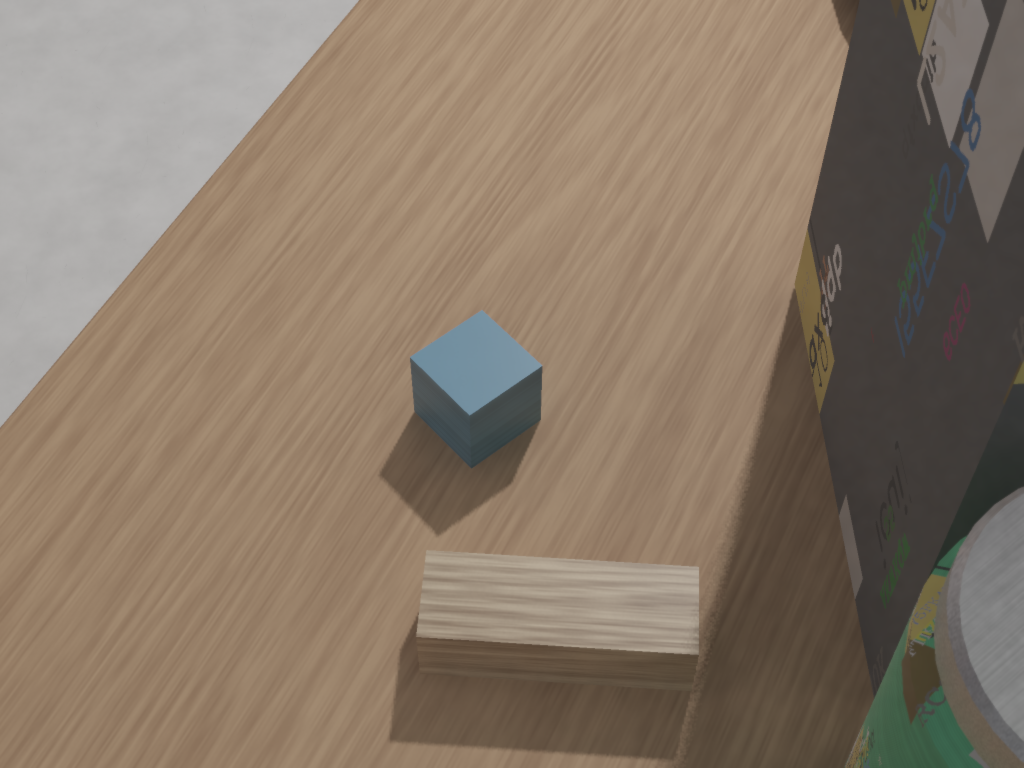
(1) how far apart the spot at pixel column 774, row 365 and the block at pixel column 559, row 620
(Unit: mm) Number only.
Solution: 131
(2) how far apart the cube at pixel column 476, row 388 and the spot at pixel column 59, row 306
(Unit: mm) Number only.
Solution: 1103
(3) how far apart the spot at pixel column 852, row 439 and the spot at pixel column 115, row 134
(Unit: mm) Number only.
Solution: 1308
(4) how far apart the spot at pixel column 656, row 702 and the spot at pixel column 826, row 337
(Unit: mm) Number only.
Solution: 128
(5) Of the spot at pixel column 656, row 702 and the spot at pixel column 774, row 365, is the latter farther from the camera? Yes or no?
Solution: Yes.
